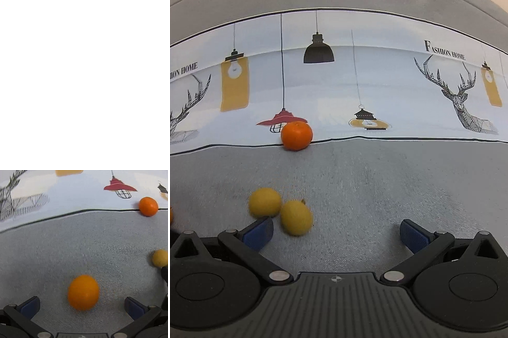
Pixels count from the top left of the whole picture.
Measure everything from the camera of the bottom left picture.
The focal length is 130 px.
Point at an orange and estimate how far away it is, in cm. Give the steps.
Pixel: (84, 292)
Edge pixels: (83, 274), (83, 310)
Size in the image = 310 − 274 = 36 px
True size ≈ 3.9 cm
Distance from the camera = focal length × true size / size in the image = 130 × 3.9 / 36 = 14.1 cm
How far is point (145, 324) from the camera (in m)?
0.07
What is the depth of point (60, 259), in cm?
17.1
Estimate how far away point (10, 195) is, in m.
0.22
